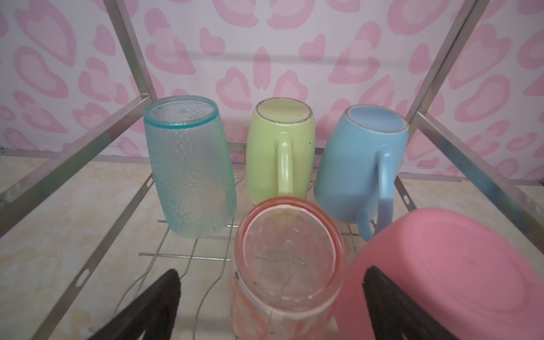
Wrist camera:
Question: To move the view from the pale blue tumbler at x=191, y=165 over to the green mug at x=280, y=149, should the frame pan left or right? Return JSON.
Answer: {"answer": "right"}

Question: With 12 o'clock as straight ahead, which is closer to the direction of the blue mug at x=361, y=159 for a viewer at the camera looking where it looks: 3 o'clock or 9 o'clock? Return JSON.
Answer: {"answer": "3 o'clock"}

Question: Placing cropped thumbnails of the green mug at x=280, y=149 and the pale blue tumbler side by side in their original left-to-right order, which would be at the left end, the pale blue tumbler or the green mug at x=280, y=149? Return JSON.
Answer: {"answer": "the pale blue tumbler"}

